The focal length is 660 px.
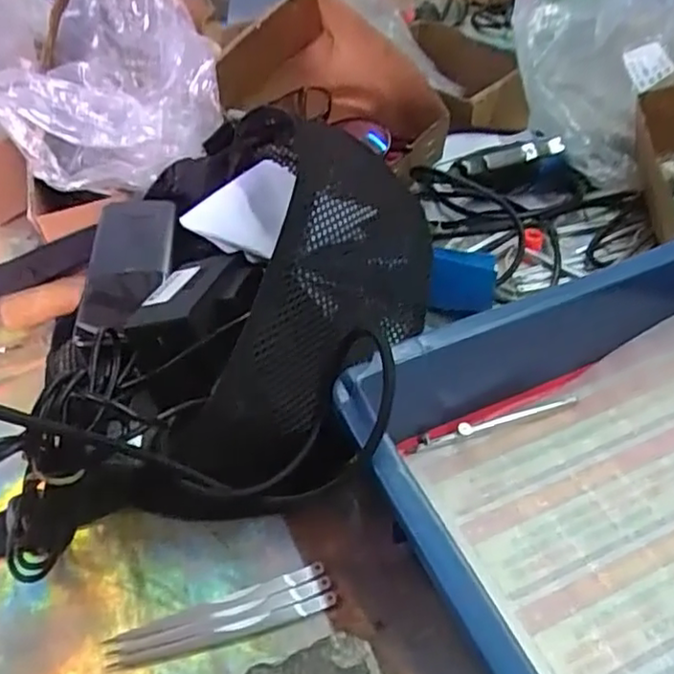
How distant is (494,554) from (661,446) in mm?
122

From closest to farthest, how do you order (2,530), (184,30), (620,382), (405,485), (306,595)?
(405,485) < (306,595) < (2,530) < (620,382) < (184,30)

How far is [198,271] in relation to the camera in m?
0.375

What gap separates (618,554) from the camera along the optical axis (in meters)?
0.331

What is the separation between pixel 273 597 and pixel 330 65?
404mm

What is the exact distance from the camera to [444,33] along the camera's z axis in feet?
2.197

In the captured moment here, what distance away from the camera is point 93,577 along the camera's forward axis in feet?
1.102

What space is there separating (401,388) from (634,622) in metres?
0.154

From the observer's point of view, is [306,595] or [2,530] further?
[2,530]

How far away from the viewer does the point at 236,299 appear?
34.8 centimetres

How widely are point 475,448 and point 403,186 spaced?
19.9 centimetres

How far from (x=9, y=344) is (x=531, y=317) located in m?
0.370

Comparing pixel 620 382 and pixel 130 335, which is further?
pixel 620 382

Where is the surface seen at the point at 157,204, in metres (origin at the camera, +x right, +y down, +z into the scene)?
(-0.125, -0.092, 0.455)

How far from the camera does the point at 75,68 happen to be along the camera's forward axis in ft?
1.542

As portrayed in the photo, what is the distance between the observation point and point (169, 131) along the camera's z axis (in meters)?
0.426

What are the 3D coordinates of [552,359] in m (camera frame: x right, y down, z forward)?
(0.129, 0.013, 0.391)

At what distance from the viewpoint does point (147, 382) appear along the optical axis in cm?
33.4

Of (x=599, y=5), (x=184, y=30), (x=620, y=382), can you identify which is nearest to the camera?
(x=620, y=382)

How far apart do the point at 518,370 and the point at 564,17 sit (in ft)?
1.113

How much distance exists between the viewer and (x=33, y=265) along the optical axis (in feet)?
1.589

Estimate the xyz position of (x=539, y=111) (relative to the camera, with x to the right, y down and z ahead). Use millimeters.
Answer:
(159, -177, 515)

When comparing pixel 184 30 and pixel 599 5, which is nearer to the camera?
pixel 184 30
